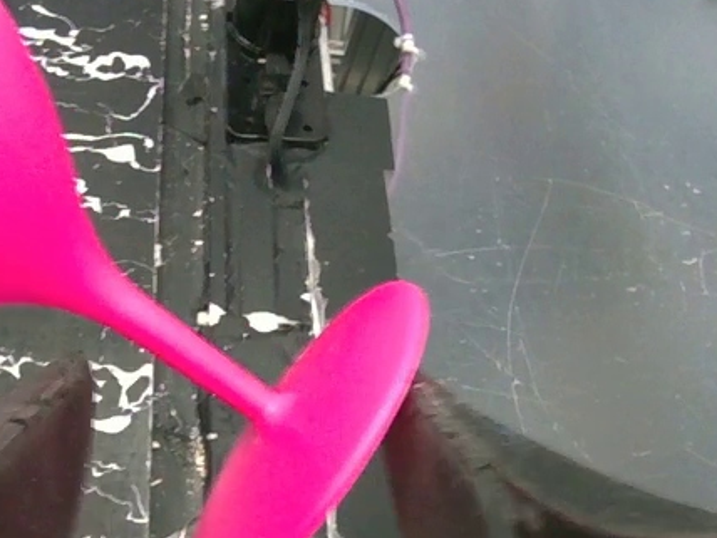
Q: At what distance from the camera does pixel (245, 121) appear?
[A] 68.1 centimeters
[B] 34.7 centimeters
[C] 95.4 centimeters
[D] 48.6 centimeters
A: [D] 48.6 centimeters
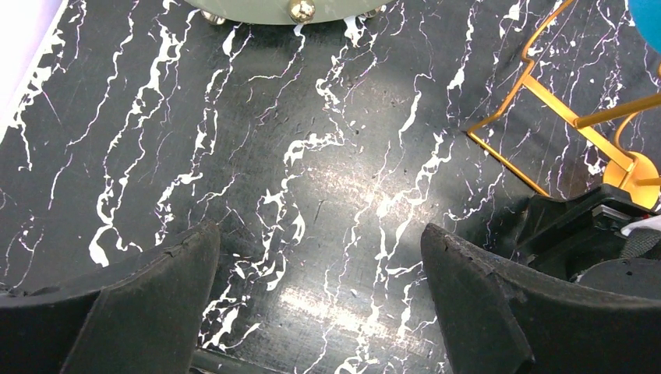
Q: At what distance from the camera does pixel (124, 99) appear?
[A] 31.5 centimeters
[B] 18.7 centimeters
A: [A] 31.5 centimeters
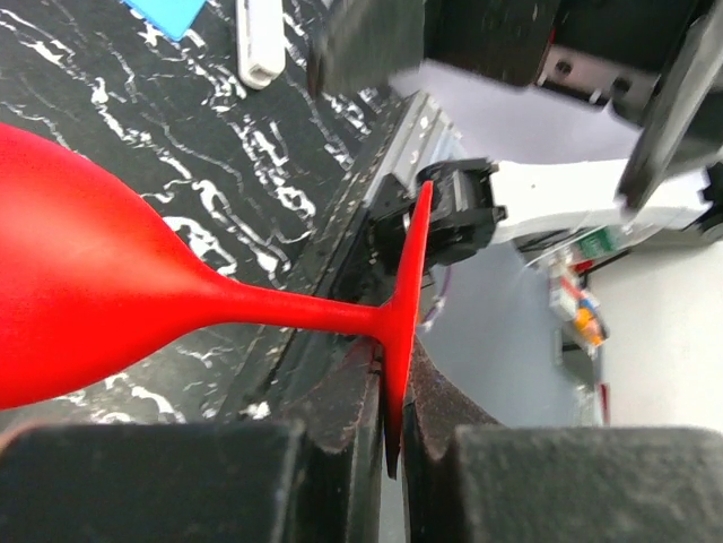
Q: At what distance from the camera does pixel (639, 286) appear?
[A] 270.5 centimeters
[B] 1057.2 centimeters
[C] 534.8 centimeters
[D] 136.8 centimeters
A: [A] 270.5 centimeters
